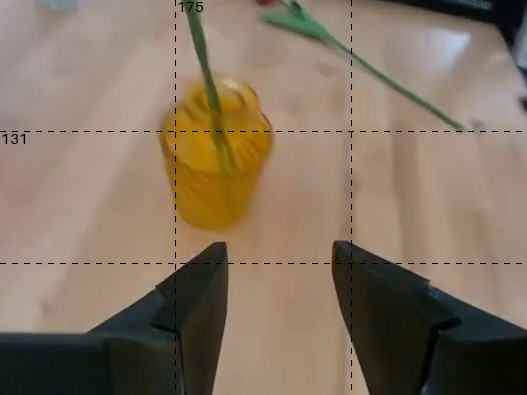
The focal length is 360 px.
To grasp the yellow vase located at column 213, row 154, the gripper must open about 67 millimetres.
